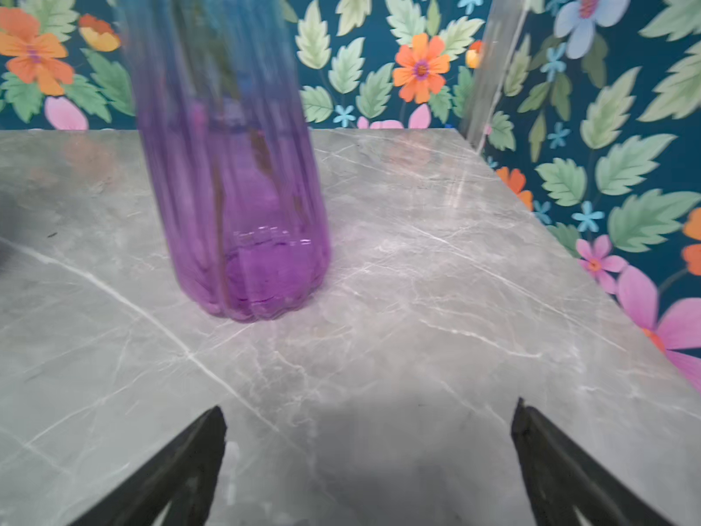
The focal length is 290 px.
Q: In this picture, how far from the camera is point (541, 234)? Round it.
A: About 0.30 metres
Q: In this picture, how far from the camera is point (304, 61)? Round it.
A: About 0.40 metres
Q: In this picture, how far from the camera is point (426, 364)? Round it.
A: About 0.20 metres
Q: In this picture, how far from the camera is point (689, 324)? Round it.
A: About 0.24 metres
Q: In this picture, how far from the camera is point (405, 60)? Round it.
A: About 0.42 metres
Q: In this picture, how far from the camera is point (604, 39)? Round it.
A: About 0.29 metres
